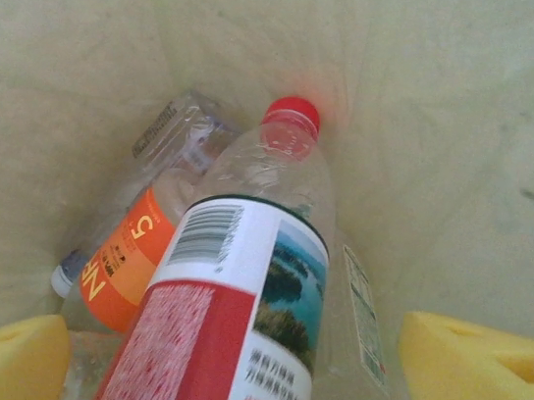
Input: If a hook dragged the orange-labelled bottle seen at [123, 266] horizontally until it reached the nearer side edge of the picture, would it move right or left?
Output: Left
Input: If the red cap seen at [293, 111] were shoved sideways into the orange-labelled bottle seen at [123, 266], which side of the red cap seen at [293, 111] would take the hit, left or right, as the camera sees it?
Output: Left
